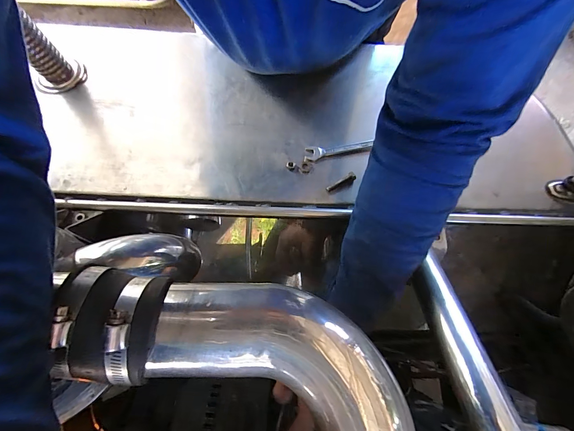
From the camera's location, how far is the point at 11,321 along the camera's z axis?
0.419ft

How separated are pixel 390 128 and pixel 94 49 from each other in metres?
0.49

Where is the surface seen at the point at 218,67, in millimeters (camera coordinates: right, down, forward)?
(-115, -248, 483)

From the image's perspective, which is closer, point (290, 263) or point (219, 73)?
point (219, 73)

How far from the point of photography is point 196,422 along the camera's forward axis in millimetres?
362

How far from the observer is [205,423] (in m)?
0.36

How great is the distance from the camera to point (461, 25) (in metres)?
0.20

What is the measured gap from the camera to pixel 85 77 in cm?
46.7

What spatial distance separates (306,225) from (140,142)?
312 mm

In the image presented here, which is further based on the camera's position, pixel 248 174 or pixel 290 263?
pixel 290 263

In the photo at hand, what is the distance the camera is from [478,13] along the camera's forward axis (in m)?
0.19

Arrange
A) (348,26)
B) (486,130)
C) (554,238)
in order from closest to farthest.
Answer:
1. (486,130)
2. (348,26)
3. (554,238)

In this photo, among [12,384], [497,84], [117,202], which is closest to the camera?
[12,384]

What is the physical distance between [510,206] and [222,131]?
1.420ft

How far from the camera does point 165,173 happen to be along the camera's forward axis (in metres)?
0.41

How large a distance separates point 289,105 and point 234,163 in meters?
0.13

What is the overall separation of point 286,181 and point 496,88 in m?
0.25

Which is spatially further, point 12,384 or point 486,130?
point 486,130

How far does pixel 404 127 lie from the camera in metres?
0.28

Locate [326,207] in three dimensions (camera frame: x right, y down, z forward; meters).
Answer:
(0.055, -0.011, 0.396)

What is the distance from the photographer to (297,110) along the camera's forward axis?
0.45 metres

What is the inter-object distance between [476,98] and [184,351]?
0.931 feet

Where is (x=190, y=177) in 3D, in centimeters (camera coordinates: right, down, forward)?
(-13.7, -5.4, 40.5)
